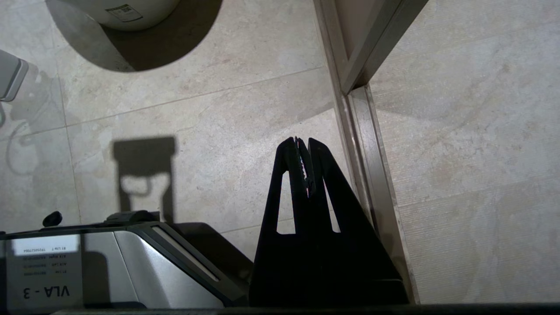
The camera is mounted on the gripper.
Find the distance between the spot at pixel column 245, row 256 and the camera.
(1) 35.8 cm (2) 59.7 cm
2
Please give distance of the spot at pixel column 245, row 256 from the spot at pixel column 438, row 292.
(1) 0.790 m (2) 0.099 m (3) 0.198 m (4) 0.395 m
4
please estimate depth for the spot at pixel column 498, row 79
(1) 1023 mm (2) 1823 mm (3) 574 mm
3
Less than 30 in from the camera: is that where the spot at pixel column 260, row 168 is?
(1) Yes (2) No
1
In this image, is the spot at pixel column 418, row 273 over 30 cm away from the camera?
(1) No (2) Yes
2
